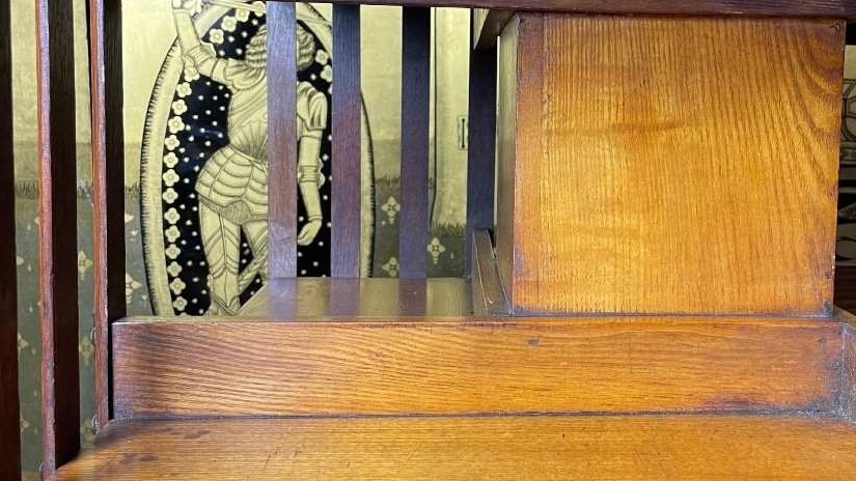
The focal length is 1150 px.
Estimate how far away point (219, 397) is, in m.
0.49
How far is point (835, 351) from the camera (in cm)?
50.6
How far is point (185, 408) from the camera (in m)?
0.49
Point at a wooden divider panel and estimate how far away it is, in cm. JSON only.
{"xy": [667, 163], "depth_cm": 51.6}
